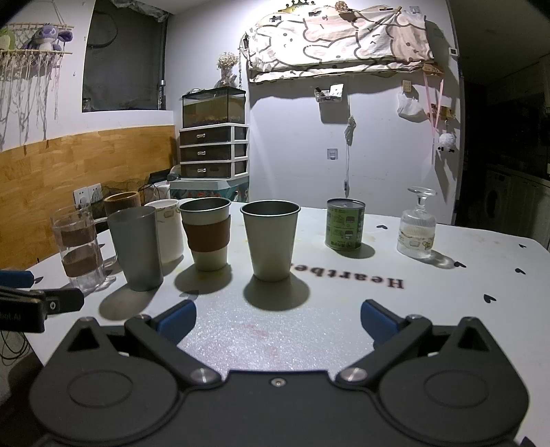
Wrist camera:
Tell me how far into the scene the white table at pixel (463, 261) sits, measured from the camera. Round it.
about 16 inches
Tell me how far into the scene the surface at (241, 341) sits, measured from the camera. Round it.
about 10 inches
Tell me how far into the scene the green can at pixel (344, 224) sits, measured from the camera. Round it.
about 17 inches
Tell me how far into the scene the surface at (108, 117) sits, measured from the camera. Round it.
about 39 inches
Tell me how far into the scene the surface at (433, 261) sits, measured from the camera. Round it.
about 16 inches
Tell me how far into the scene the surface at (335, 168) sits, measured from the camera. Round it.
about 49 inches
